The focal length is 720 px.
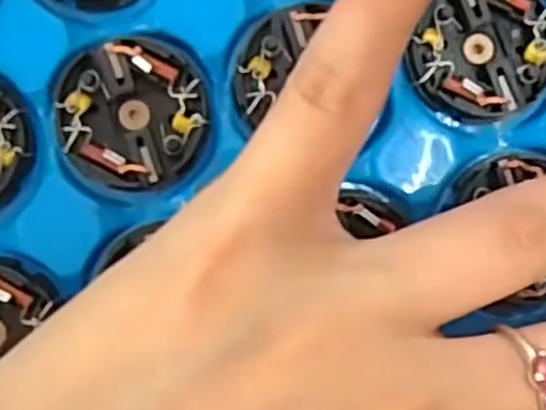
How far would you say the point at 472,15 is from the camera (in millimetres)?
152

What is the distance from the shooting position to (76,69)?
0.485ft

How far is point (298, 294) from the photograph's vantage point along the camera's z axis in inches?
4.47

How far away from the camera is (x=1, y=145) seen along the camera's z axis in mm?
147

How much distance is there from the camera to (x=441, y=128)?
15.7cm

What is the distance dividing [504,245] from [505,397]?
2.5 cm

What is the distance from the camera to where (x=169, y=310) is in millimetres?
110

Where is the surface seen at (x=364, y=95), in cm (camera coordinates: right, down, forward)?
(1.5, -1.7, 11.5)

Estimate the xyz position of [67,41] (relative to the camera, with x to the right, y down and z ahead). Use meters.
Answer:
(-0.043, -0.035, 0.150)

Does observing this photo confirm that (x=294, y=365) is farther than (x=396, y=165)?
No

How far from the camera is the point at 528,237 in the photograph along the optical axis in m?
0.12

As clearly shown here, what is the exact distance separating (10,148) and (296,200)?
0.222 ft

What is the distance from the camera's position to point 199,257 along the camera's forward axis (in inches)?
4.49

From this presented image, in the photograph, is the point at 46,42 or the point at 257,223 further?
the point at 46,42

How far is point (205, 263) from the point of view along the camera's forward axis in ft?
0.37

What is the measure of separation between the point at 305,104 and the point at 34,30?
0.227ft

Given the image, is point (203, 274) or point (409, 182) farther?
point (409, 182)

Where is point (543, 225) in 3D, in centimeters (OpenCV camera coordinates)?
(4.6, 0.3, 12.4)

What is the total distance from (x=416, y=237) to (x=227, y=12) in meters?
0.07

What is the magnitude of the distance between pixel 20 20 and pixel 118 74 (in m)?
0.02
